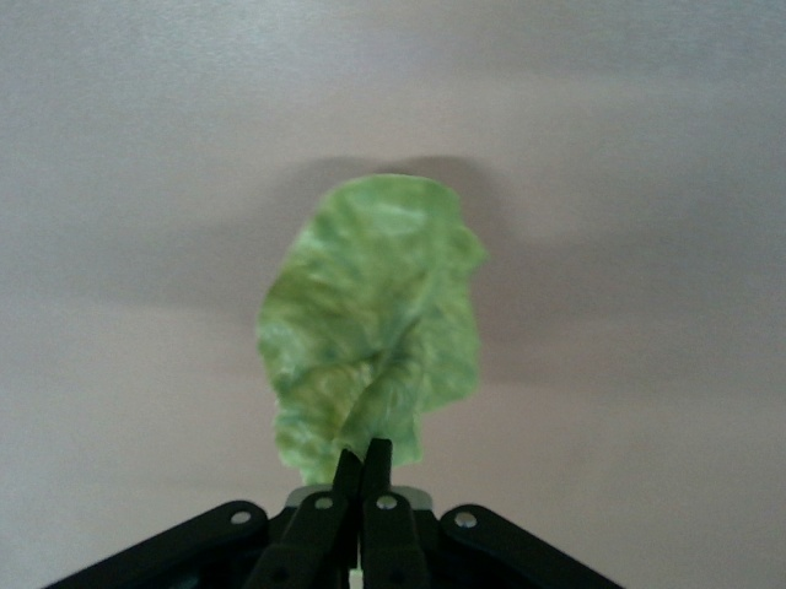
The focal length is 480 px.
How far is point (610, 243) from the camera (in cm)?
23.1
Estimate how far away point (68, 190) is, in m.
0.233
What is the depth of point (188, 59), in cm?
20.1
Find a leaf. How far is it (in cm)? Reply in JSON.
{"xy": [366, 331], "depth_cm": 16.6}
